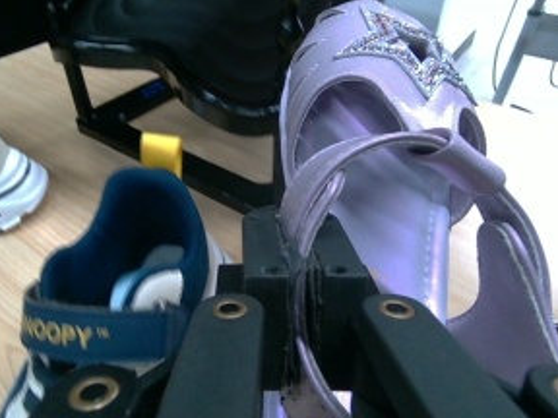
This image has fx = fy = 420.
> Please compare the point at 421,173 and the point at 464,47 and say which is nearer to the camera.
point at 421,173
> Please compare the point at 291,146 and the point at 82,225 and say which is nearer to the camera.
point at 291,146
> Please compare the point at 555,43 and the point at 551,235 and say which is nearer to the camera.
point at 551,235
> Quick one: depth of the point at 442,248, in inches? Just the number.
5.4
> In three-dimensional space, how far apart are the point at 555,43 and the point at 551,235, in inches? Just the number.
58.5
> how far is it the point at 82,225 to the point at 291,146
Use inches. Just the number.
9.9
